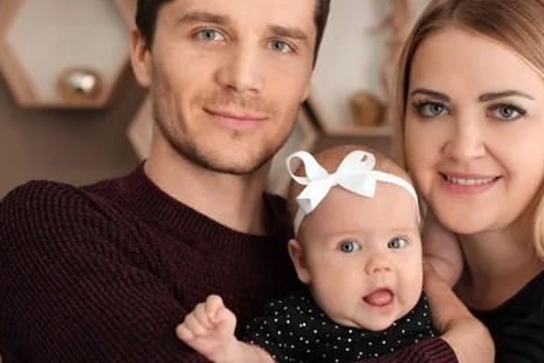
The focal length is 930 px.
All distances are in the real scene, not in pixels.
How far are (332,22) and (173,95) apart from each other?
130 cm

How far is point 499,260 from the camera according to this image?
180 centimetres

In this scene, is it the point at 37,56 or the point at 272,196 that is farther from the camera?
the point at 37,56

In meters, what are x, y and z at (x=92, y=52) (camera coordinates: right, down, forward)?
(-0.60, -0.43, 3.12)

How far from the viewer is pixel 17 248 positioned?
1516 mm

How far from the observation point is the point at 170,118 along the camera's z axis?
186 cm

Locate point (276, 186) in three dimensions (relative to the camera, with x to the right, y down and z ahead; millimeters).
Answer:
(13, 17, 2938)

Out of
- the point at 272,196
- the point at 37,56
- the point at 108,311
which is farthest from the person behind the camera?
the point at 37,56

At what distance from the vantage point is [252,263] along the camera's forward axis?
180 centimetres

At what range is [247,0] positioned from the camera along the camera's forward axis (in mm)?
1779

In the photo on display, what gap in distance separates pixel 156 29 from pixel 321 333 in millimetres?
723

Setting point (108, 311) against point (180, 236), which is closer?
point (108, 311)

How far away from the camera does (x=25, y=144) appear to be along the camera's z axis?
3224mm

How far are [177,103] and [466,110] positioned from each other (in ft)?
1.86

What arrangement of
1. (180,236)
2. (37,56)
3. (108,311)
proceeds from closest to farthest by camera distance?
(108,311), (180,236), (37,56)

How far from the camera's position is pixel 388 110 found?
9.81 feet

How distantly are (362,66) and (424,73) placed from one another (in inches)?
50.9

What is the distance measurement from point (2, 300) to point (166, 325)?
1.06 feet

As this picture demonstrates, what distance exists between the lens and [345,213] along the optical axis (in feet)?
5.33

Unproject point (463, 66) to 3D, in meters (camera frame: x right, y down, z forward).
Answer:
(0.35, -0.21, 1.68)

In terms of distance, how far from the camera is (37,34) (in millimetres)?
3137

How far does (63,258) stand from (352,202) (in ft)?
1.66

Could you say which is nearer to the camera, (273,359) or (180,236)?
(273,359)
